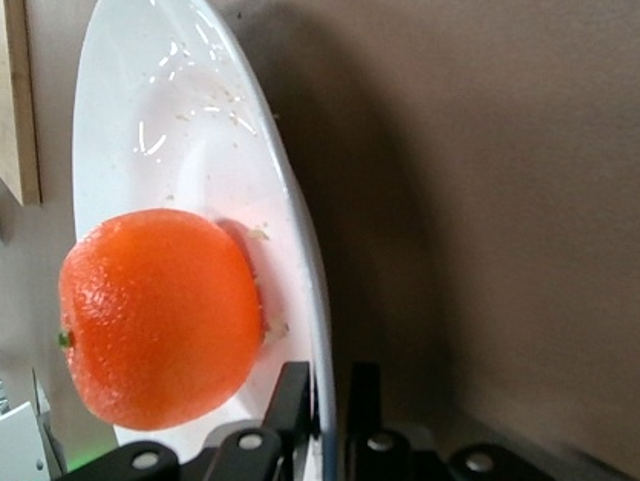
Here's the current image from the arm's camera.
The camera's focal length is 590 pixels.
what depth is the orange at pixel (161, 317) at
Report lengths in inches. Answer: Approx. 6.7 in
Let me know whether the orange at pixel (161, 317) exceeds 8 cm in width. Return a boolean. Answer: False
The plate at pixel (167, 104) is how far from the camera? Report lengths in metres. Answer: Approx. 0.232 m
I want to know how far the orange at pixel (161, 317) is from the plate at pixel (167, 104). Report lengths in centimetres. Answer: Approx. 9.4 cm
